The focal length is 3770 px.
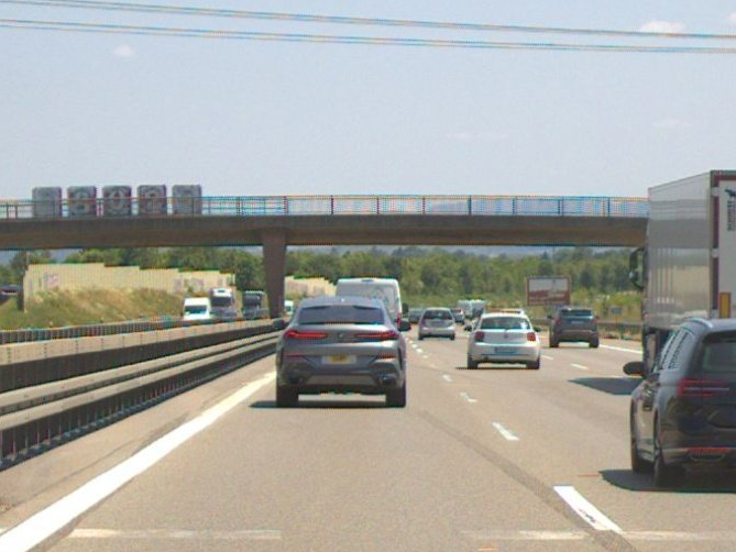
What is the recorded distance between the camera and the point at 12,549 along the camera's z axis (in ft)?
74.7

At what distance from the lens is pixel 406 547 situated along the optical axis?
2297 cm

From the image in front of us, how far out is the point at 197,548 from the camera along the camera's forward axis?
22620 mm

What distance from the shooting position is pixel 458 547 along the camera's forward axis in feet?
75.5

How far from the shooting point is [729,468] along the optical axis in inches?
1184
